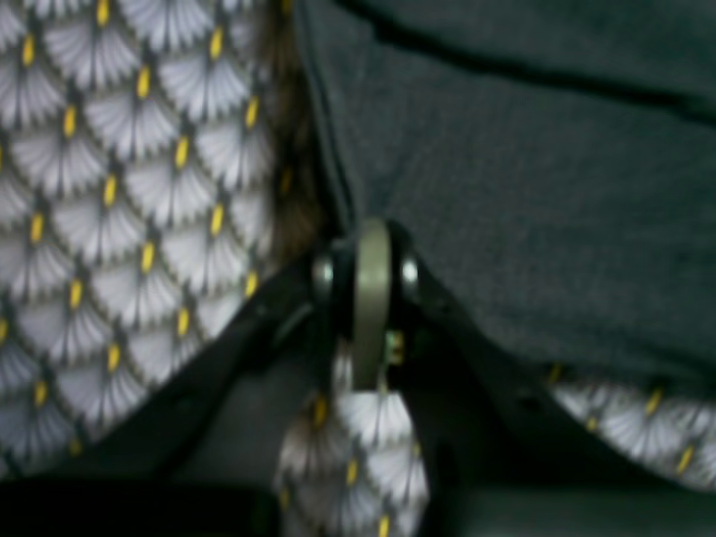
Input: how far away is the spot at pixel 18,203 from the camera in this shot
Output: approximately 0.138 m
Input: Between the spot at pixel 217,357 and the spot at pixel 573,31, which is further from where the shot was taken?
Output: the spot at pixel 573,31
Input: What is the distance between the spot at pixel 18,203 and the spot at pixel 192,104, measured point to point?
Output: approximately 0.070 m
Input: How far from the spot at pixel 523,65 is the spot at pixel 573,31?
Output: approximately 0.020 m
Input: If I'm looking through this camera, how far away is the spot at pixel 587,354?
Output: approximately 0.139 m
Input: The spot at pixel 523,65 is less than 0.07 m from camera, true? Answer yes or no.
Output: no
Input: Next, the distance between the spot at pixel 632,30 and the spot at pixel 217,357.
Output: approximately 0.159 m
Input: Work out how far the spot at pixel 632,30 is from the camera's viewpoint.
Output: approximately 0.132 m
